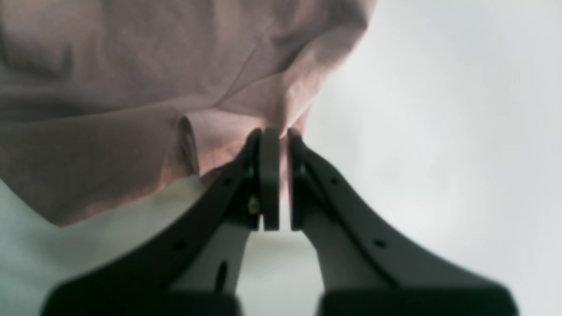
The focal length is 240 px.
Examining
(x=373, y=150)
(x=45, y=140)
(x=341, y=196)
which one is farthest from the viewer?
(x=373, y=150)

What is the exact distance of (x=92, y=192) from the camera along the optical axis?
13.2cm

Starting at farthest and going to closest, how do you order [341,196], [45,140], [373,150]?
[373,150] → [45,140] → [341,196]

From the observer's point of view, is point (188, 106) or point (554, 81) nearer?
point (188, 106)

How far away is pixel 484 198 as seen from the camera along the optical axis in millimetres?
190

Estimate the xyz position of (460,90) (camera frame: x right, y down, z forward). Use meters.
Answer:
(0.143, -0.055, 0.191)

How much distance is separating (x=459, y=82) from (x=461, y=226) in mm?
114

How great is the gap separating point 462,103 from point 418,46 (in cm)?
5.8

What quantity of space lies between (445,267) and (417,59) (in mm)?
187

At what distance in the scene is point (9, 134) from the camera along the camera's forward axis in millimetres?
127

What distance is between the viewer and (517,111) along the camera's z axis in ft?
0.629

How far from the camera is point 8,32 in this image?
0.420 feet

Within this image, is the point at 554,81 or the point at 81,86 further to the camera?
the point at 554,81

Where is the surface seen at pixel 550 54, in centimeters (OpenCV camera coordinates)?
(22.4, -8.7, 19.5)

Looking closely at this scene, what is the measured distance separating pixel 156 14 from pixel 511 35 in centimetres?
26.9

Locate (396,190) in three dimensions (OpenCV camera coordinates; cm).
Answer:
(9.0, 2.5, 18.8)

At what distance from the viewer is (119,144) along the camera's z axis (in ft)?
0.429

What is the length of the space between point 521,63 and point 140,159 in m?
0.290

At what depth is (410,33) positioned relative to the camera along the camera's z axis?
7.51 inches

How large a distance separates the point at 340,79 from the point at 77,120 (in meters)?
0.172

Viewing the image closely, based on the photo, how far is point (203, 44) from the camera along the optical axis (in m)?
0.141

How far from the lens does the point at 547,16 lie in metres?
0.195
